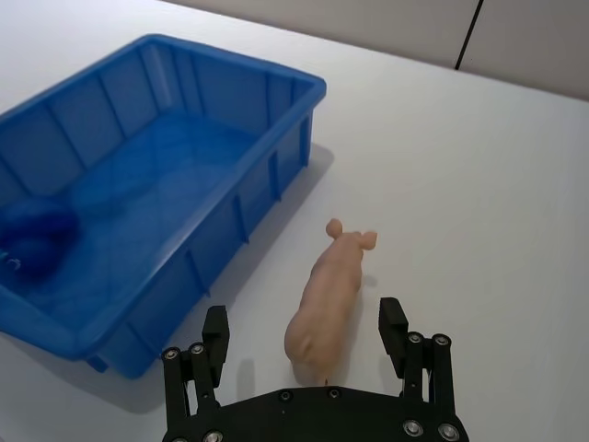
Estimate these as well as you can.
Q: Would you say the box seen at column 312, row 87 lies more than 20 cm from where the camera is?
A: yes
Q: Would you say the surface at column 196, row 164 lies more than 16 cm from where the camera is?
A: yes
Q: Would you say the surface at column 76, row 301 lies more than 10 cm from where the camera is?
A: yes
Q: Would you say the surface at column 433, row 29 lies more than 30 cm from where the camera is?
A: yes
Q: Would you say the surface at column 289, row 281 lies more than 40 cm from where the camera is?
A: no
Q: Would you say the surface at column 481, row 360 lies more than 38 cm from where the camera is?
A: no
